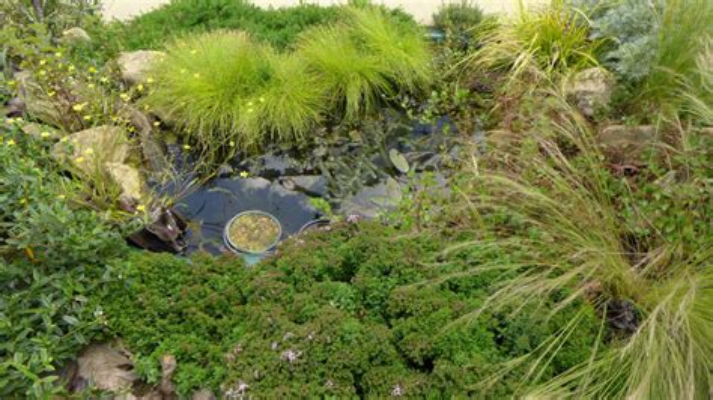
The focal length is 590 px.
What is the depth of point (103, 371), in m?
2.31
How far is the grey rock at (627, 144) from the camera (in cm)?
323.6
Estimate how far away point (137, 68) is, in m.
3.92
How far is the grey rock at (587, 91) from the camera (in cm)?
368.0
